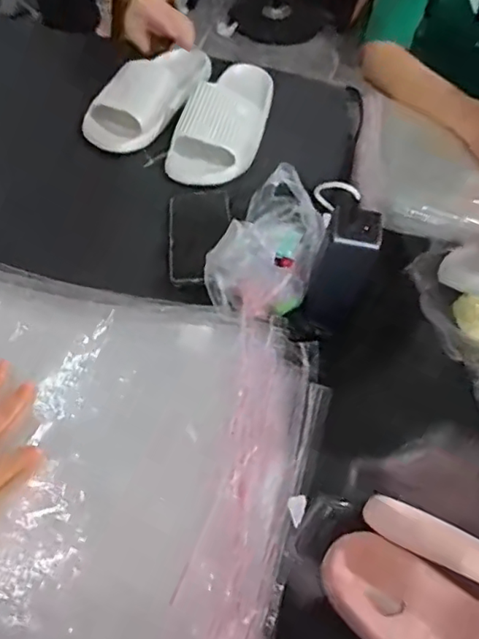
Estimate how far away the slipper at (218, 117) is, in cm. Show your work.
Opposite edges: (242, 63), (200, 187)
Actual size across the view ≈ 18.9 cm
Size in pixels = sqrt((242 - 200)^2 + (187 - 63)^2) = 131 px
Focal length ≈ 530 px
Depth = focal length * actual size / size in pixels = 530 * 18.9 / 131 = 76.5 cm
